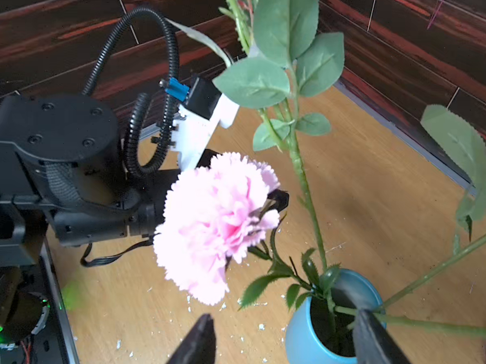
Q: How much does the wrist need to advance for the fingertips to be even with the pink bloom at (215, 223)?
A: 45 millimetres
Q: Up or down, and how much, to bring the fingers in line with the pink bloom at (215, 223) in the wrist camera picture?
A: up: 6 millimetres
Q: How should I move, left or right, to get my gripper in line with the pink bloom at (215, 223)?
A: left
